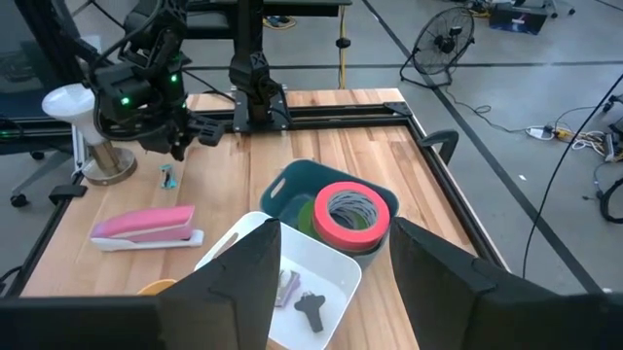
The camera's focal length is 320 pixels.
What distance separates the spot at pixel (310, 82) from the camera? Reply in plain English. In this image, the depth of the spot at pixel (310, 82) is roughly 2.67 m.
How much more distant than the spot at pixel (453, 219) is the spot at pixel (546, 71)? Reply in plain English. Depth-wise, the spot at pixel (546, 71) exceeds the spot at pixel (453, 219) by 2.41 m.
What's the camera-distance offset of the spot at pixel (594, 26) beyond the spot at pixel (420, 146)? Reply in plain English. The range offset of the spot at pixel (594, 26) beyond the spot at pixel (420, 146) is 3.17 m.
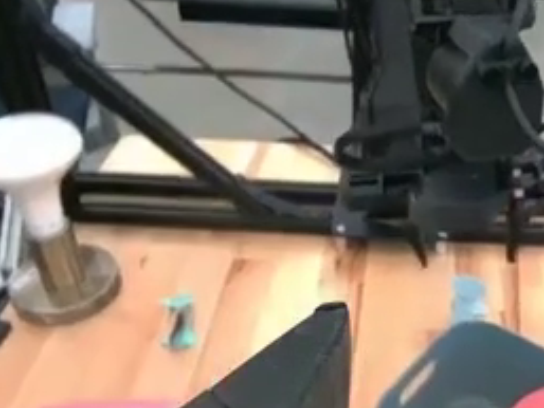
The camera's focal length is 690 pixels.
What distance separates the spot at pixel (144, 235) from the camera? Reply in plain English. In this image, the depth of the spot at pixel (144, 235) is roughly 0.78 m.
How much more distant than the spot at pixel (494, 292) is the spot at pixel (191, 5)? Reply in plain English. Depth-wise, the spot at pixel (191, 5) exceeds the spot at pixel (494, 292) by 0.53 m.
What's the camera-distance offset of the spot at pixel (303, 47) beyond the spot at pixel (225, 11)? Reply in plain English. The range offset of the spot at pixel (303, 47) beyond the spot at pixel (225, 11) is 2.11 m.
